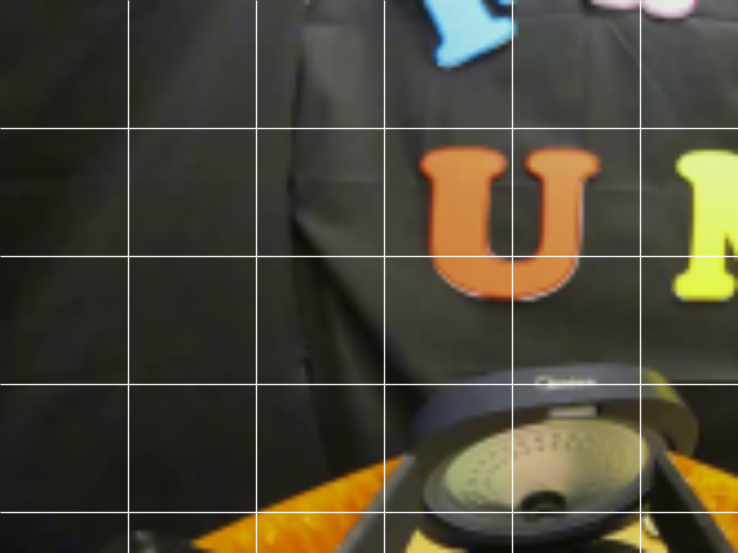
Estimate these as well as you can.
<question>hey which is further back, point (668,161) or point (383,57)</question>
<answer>point (383,57)</answer>
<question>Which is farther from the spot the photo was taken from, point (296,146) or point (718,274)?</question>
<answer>point (296,146)</answer>
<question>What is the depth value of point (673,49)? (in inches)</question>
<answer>26.5 inches</answer>
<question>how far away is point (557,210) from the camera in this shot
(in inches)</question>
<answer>31.7 inches</answer>
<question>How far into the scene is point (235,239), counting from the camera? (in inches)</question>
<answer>34.9 inches</answer>
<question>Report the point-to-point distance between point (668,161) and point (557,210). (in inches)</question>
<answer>8.7 inches</answer>
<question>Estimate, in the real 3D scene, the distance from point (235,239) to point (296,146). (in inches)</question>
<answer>9.9 inches</answer>
